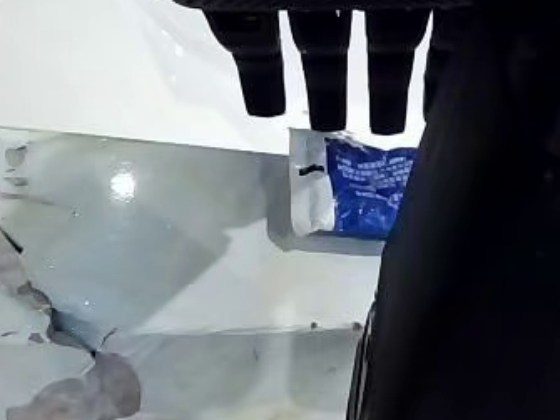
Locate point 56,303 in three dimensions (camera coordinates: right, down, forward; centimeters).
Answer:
(-5.1, 2.2, 13.9)

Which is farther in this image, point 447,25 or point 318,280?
point 318,280

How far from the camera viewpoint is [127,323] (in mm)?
138

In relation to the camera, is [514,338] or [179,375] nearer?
[514,338]

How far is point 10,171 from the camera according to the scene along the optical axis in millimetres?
171

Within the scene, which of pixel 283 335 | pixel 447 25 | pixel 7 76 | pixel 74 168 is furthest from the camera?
pixel 7 76

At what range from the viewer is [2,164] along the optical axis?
0.172 m

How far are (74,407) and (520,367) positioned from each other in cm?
12.8

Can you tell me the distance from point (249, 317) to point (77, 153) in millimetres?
81

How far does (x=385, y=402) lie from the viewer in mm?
64

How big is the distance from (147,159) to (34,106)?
48 mm

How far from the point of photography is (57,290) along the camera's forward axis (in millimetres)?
142

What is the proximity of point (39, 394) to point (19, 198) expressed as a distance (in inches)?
2.09

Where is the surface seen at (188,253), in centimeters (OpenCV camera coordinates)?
(-2.5, 1.2, 15.5)

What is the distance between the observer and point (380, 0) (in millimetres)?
72

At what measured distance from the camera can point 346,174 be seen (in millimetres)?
172

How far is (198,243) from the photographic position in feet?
0.520

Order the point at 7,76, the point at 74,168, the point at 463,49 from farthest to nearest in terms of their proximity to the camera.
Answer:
the point at 7,76
the point at 74,168
the point at 463,49

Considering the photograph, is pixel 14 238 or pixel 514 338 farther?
pixel 14 238

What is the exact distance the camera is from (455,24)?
3.42 inches

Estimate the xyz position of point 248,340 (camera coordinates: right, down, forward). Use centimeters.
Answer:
(-0.7, 3.4, 14.2)
